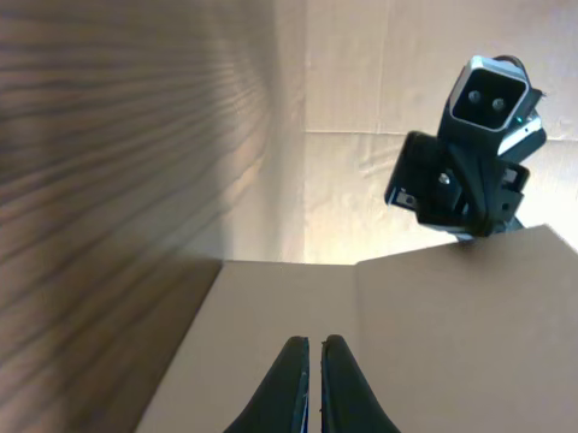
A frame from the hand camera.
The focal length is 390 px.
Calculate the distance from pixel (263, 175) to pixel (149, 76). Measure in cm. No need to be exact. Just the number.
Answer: 30
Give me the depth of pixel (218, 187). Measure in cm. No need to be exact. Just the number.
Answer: 30
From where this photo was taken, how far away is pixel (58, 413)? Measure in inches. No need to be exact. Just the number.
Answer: 5
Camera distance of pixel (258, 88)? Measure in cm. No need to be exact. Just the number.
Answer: 44
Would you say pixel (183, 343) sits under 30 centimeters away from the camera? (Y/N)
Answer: Y.
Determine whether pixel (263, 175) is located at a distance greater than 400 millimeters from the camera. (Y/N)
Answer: Y.
